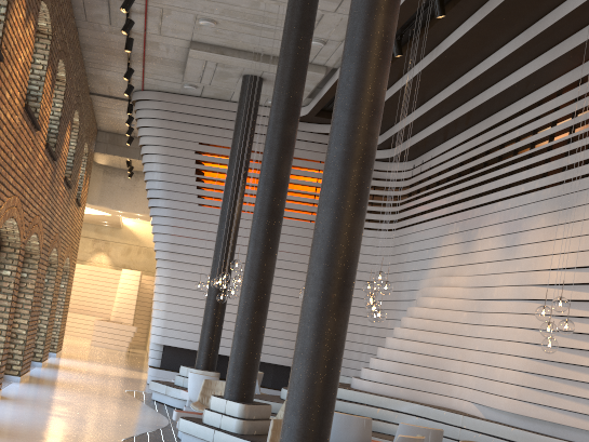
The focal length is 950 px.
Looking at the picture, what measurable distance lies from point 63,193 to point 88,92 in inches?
123

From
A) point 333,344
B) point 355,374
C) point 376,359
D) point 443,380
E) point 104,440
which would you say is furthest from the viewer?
point 355,374

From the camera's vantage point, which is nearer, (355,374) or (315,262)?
(315,262)

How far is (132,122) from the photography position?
2397 cm

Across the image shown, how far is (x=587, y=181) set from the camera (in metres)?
11.2

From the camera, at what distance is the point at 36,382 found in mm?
16511

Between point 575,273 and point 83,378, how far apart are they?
36.1 feet

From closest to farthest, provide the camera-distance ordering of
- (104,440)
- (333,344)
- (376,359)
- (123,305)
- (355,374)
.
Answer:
1. (333,344)
2. (104,440)
3. (376,359)
4. (355,374)
5. (123,305)

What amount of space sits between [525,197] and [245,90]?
613 cm

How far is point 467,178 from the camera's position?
51.5 feet

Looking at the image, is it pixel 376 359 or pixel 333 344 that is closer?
pixel 333 344

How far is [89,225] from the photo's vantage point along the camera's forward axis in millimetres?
40032

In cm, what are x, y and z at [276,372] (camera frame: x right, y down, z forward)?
(-39, 322, 2016)

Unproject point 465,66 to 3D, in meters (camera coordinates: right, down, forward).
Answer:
(2.41, -2.18, 14.07)

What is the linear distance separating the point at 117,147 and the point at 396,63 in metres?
12.6

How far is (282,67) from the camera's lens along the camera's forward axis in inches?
465

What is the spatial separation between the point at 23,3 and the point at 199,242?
33.1 feet

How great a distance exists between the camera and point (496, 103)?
14390 millimetres

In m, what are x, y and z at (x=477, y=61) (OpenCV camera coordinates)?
(2.52, -2.20, 13.75)

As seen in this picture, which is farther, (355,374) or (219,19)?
(355,374)

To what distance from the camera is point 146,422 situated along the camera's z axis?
1350cm

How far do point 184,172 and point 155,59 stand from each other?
3.09m

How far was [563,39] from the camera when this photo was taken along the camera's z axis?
11845 millimetres
